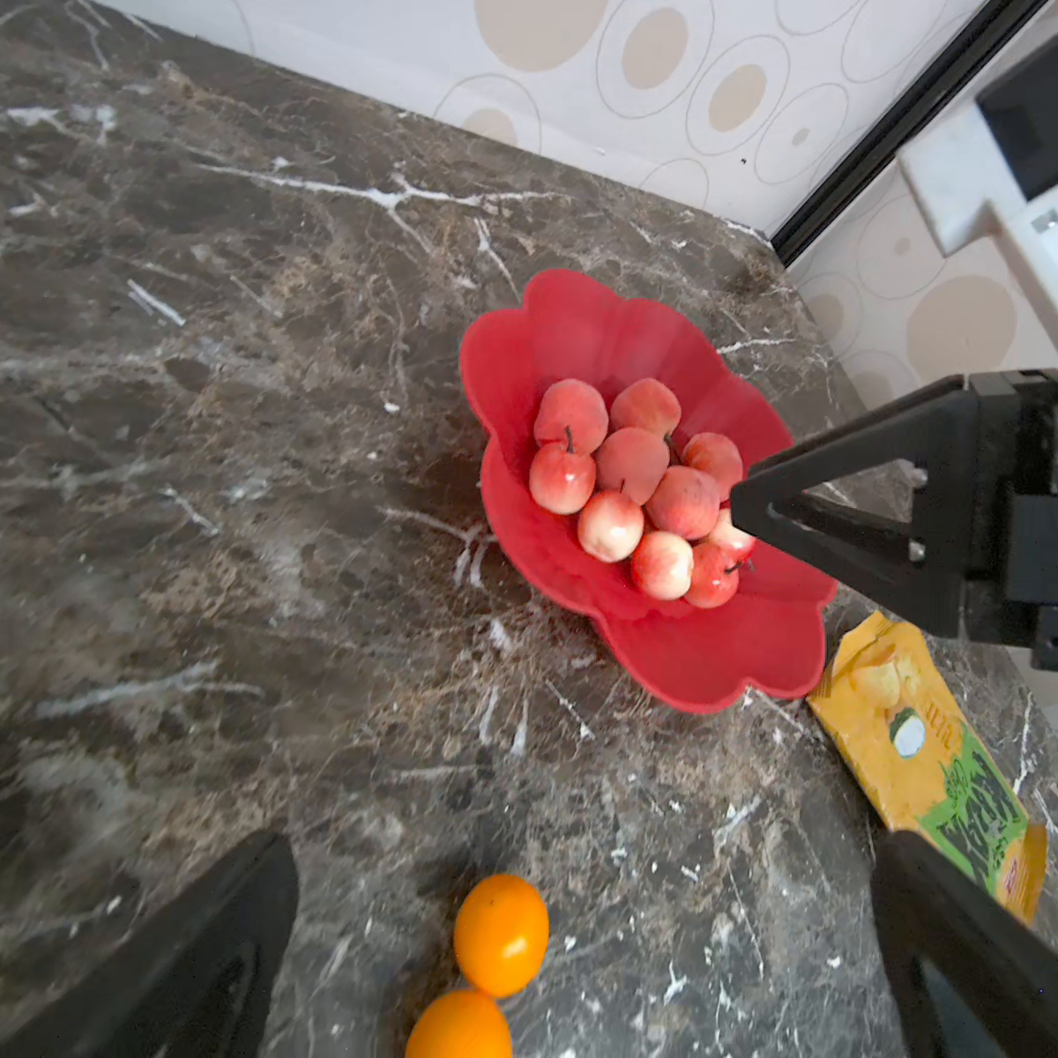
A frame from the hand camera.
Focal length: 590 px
Pushing the small orange fruit at column 504, row 912 to the red scalloped fruit bowl at column 604, row 339 moves it, in depth from the camera, farther
If the marble at column 140, row 607 were picked up and set down at the small orange fruit at column 504, row 912, it would have traveled across the image to the right.
The photo shows the marble at column 140, row 607, relative to the red scalloped fruit bowl at column 604, row 339, on the left.
versus the marble at column 140, row 607, the red scalloped fruit bowl at column 604, row 339 in camera depth: farther
